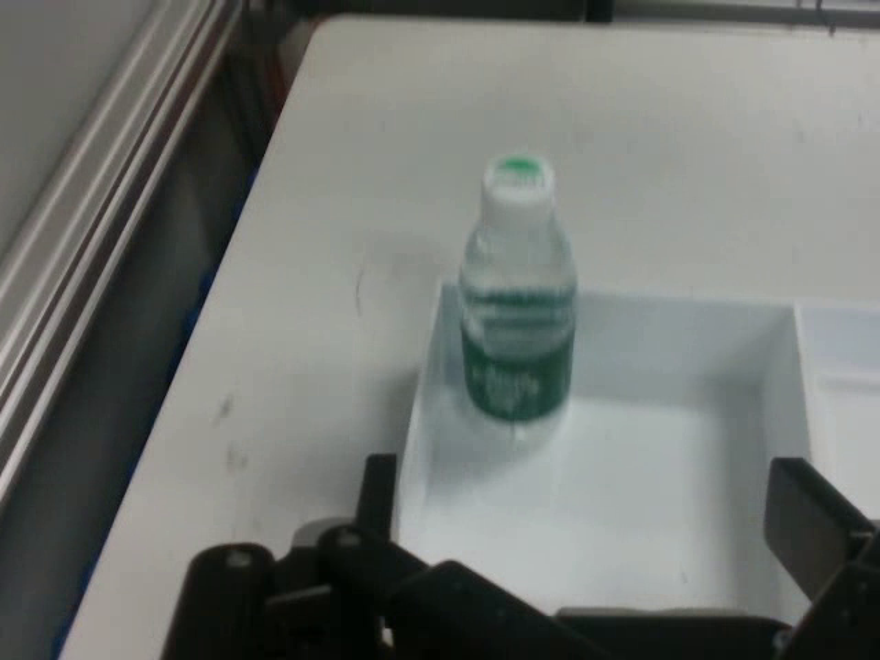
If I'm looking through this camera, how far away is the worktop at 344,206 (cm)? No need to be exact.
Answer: about 62 centimetres
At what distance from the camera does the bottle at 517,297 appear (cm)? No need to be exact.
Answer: about 38 centimetres
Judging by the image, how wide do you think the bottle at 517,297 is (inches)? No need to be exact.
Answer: about 2 inches
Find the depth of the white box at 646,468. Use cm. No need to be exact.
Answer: about 47 centimetres
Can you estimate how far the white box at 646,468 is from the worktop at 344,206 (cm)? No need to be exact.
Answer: about 29 centimetres
